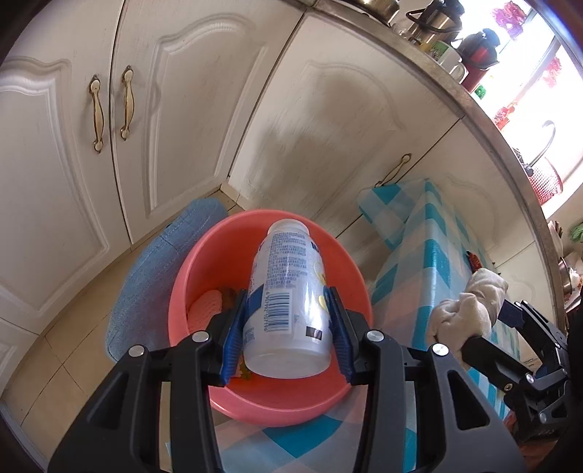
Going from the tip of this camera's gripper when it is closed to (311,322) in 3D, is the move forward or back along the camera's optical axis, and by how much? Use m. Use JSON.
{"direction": "back", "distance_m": 0.046}

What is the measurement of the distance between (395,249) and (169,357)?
367mm

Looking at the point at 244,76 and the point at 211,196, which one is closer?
the point at 244,76

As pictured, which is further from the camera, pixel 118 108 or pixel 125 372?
pixel 118 108

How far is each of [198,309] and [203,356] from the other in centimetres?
29.1

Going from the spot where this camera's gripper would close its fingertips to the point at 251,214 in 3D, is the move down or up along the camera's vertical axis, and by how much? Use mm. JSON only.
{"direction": "up", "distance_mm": 60}

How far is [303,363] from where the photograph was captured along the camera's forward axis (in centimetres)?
8.4

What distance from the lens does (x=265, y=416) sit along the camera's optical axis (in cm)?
13.0

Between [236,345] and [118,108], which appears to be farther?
[118,108]

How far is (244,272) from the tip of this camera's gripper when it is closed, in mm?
227

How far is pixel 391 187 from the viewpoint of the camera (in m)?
0.484

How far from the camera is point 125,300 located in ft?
0.528

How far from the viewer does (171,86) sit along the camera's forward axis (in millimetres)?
275

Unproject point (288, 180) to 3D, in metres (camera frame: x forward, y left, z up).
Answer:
(0.650, -0.001, 0.171)

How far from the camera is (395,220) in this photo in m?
0.479

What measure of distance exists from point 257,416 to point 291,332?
4.41 inches

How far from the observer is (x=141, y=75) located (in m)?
0.206

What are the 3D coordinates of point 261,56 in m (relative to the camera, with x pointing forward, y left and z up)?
(0.380, 0.061, 0.411)

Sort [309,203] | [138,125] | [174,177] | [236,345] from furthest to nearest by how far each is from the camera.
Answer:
[309,203] > [174,177] > [138,125] > [236,345]

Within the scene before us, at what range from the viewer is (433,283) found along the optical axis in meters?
0.193

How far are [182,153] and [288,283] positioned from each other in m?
0.485

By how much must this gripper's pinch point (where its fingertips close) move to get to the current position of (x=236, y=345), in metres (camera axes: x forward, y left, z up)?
(-0.047, 0.021, -0.010)

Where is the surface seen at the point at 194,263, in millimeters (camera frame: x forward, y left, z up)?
(176, 79, -22)

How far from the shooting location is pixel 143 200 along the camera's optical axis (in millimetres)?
444

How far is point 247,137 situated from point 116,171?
0.415 metres

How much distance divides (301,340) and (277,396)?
0.606ft

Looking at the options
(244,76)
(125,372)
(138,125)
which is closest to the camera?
(125,372)
